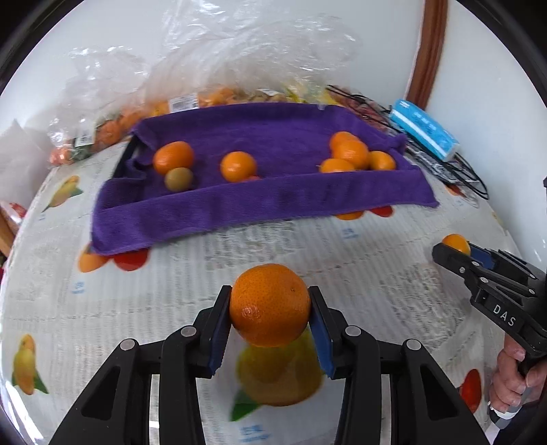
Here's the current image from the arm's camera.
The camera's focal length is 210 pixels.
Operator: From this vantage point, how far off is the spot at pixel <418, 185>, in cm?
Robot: Looks like 19.9 cm.
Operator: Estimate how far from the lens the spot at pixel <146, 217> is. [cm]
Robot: Roughly 13.0 cm.
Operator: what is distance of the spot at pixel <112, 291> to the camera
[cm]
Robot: The spot at pixel <112, 291> sits about 12.3 cm away.
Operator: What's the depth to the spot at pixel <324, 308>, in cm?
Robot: Its depth is about 9.0 cm.
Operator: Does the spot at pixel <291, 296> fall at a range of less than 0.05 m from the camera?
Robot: no
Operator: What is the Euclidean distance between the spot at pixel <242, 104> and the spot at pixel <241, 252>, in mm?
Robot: 241 mm
